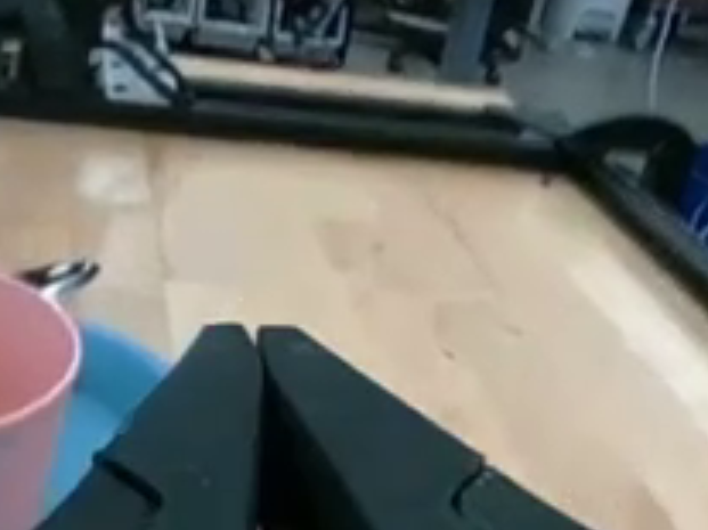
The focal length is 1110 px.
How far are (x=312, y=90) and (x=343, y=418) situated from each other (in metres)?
0.77

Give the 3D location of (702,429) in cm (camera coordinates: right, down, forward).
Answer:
(15.2, 7.2, 54.3)

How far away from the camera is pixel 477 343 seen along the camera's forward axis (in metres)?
0.57

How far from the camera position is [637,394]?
558 mm

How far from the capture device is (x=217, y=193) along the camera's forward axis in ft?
2.19

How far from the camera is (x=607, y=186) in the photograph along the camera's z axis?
0.79 meters

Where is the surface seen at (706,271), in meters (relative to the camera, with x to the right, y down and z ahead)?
(0.196, 0.002, 0.684)

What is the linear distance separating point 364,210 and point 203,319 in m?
0.19

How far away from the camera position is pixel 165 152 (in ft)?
2.31

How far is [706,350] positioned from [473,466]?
0.57 meters

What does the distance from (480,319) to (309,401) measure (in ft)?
1.67

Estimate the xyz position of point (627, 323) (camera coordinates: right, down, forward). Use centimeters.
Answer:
(14.0, 2.9, 62.6)

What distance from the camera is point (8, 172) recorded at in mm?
624

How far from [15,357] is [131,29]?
52.0 centimetres

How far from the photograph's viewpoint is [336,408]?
3.34 inches

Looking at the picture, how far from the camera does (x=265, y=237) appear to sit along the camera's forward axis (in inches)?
24.46

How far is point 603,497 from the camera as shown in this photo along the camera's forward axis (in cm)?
47.6

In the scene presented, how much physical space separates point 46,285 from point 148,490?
0.46 m
